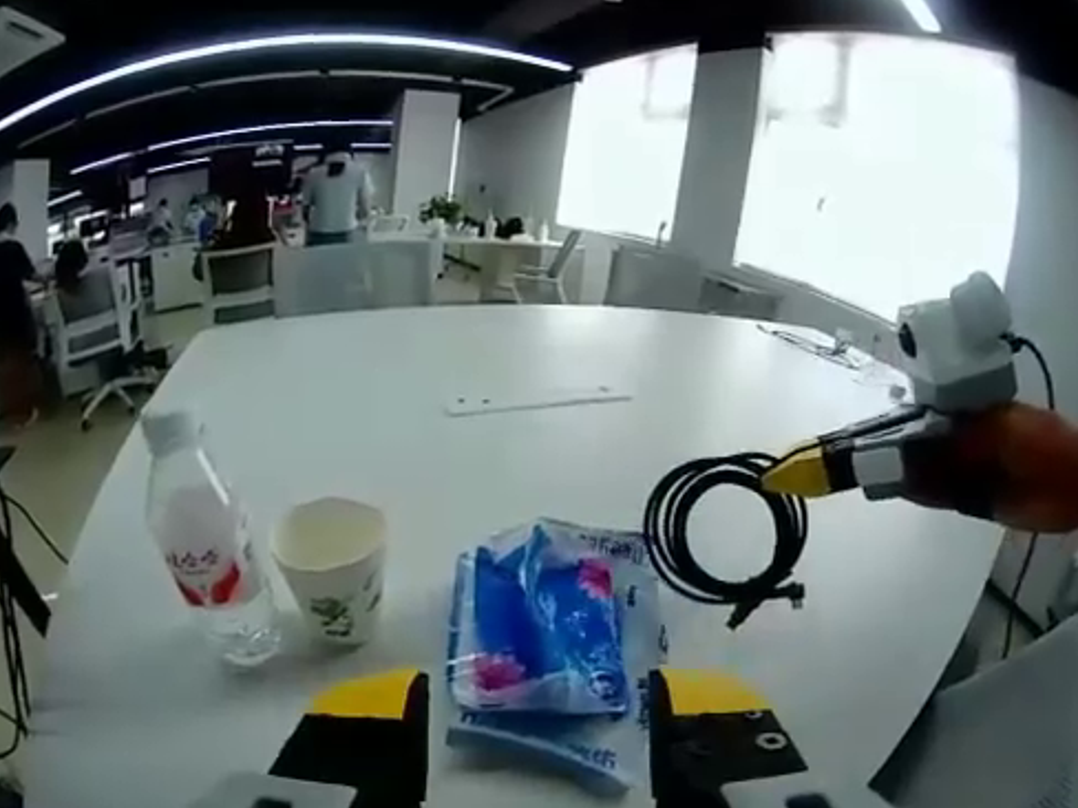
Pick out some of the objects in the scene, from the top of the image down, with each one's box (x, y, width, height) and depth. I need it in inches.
1. green potted plant: [420, 194, 44, 33]; 131.3 in
2. white office chair: [512, 230, 69, 75]; 124.2 in
3. white office chair: [367, 236, 73, 73]; 44.8 in
4. white office chair: [201, 243, 80, 84]; 75.4 in
5. gray chair: [274, 243, 97, 75]; 40.5 in
6. white office chair: [605, 245, 97, 66]; 93.4 in
7. clear plastic bottle: [141, 411, 140, 256]; 7.3 in
8. paper cup: [272, 497, 115, 150]; 11.0 in
9. blue plastic package: [451, 521, 179, 194]; 11.2 in
10. blue plastic package: [446, 521, 221, 274]; 8.7 in

